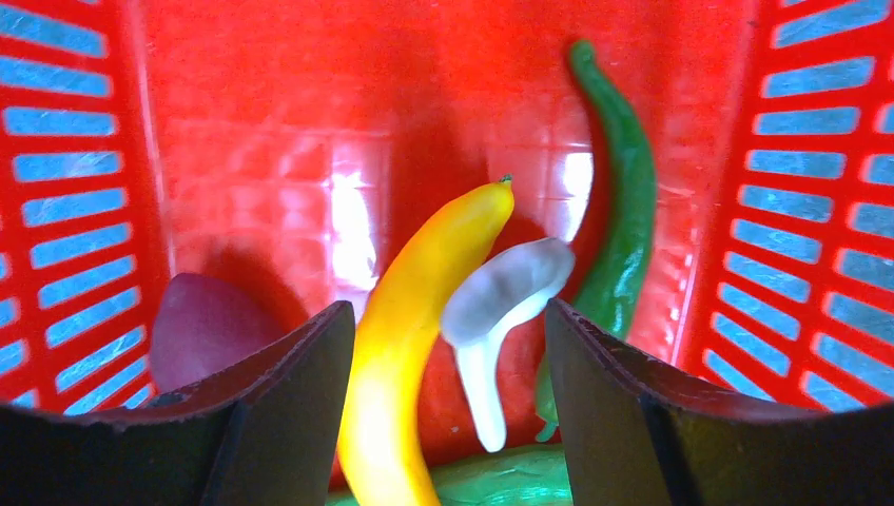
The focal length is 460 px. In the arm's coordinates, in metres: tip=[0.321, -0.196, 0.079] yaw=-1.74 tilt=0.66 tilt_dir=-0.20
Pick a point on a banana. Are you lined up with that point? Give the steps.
Banana: at (422, 306)
Where the gripper would land, going straight down: (447, 298)
Error right in the image: about -0.010 m
Error up in the image: about -0.004 m
Image right, in the arm's axes = (cos(yaw), sin(yaw)) = (cos(-1.74), sin(-1.74)) = (-0.168, -0.986)
Image up, in the arm's axes = (-sin(yaw), cos(yaw)) = (0.986, -0.168)
Move = error right * image right + error up * image up = -0.010 * (-0.168, -0.986) + (-0.004) * (0.986, -0.168) = (-0.002, 0.011) m
New position = tip + move = (0.321, -0.196) + (-0.002, 0.011) = (0.319, -0.185) m
Distance to move = sqrt((-0.002)^2 + 0.011^2) = 0.011 m
Lined up (within 0.02 m)? 0.011 < 0.02, so yes
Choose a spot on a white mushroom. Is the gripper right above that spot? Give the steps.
White mushroom: at (506, 290)
Where the gripper would land, going straight down: (447, 298)
Error right in the image: about 0.021 m
Error up in the image: about 0.003 m
Image right, in the arm's axes = (cos(yaw), sin(yaw)) = (cos(-1.74), sin(-1.74)) = (-0.168, -0.986)
Image up, in the arm's axes = (-sin(yaw), cos(yaw)) = (0.986, -0.168)
Move = error right * image right + error up * image up = 0.021 * (-0.168, -0.986) + 0.003 * (0.986, -0.168) = (-0.001, -0.021) m
New position = tip + move = (0.321, -0.196) + (-0.001, -0.021) = (0.320, -0.217) m
Distance to move = sqrt((-0.001)^2 + (-0.021)^2) = 0.021 m
Lined up (within 0.02 m)? 0.021 >= 0.02, so no
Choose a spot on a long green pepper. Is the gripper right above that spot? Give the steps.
Long green pepper: at (622, 211)
Where the gripper would land, going straight down: (447, 298)
Error right in the image: about 0.072 m
Error up in the image: about 0.026 m
Image right, in the arm's axes = (cos(yaw), sin(yaw)) = (cos(-1.74), sin(-1.74)) = (-0.168, -0.986)
Image up, in the arm's axes = (-sin(yaw), cos(yaw)) = (0.986, -0.168)
Move = error right * image right + error up * image up = 0.072 * (-0.168, -0.986) + 0.026 * (0.986, -0.168) = (0.014, -0.075) m
New position = tip + move = (0.321, -0.196) + (0.014, -0.075) = (0.335, -0.271) m
Distance to move = sqrt(0.014^2 + (-0.075)^2) = 0.076 m
Lined up (within 0.02 m)? 0.076 >= 0.02, so no
